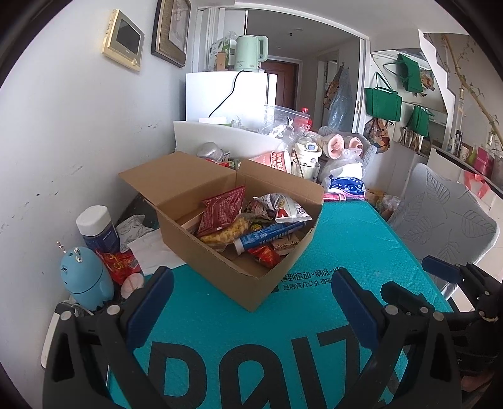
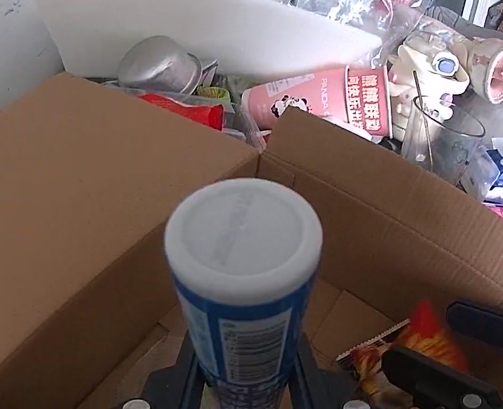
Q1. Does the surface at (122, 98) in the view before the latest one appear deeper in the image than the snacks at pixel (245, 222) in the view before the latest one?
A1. Yes.

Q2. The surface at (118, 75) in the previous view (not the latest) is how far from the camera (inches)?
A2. 14 inches.

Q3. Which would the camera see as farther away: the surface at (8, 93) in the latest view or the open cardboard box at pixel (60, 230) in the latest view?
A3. The surface at (8, 93) in the latest view.

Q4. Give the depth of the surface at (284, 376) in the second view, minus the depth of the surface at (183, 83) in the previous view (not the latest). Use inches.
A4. -39 inches.

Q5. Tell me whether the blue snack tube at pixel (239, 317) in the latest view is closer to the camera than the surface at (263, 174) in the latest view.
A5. Yes.

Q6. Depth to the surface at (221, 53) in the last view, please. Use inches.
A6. 16 inches.

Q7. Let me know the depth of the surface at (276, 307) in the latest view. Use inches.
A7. 2 inches.

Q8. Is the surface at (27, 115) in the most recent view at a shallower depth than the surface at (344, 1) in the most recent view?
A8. Yes.

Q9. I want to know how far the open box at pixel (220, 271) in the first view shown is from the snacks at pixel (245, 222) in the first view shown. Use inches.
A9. 5 inches.

